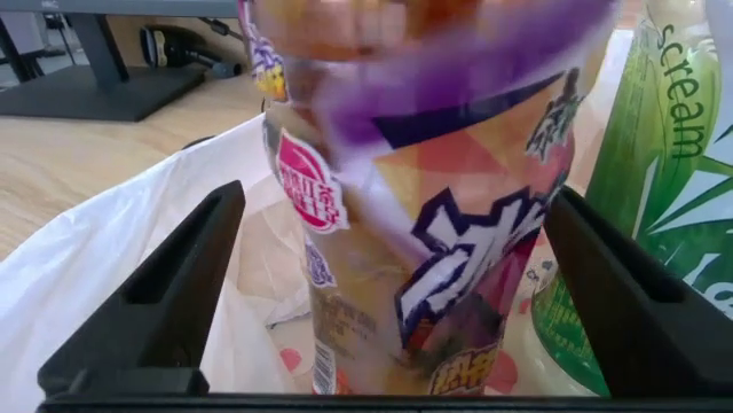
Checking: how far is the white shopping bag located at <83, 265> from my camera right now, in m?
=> 0.125 m
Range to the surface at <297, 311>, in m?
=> 0.198 m
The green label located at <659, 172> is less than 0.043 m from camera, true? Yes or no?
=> No
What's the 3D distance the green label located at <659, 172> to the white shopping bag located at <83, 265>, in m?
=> 0.182 m
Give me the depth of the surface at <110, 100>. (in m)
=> 0.474 m
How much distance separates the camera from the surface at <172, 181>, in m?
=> 0.155 m
